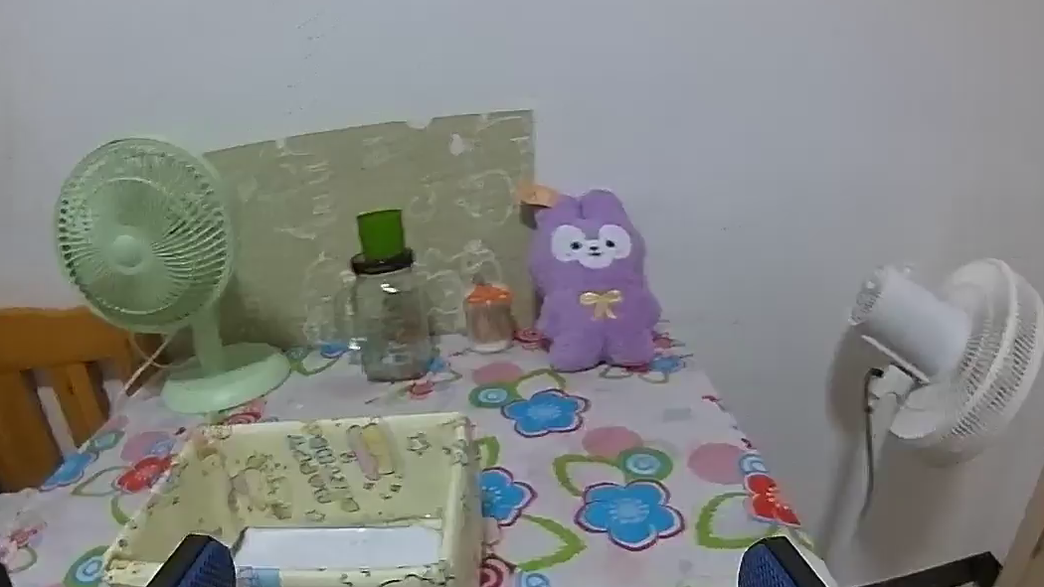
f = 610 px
Query: If the photo were rotated a quarter turn counterclockwise, would the green fan end up nearer the bottom or top?
Result: bottom
Query: If the wrist camera rolled 180 degrees about its lens axis, on which side of the green fan would the purple plush rabbit appear, right or left?
Result: left
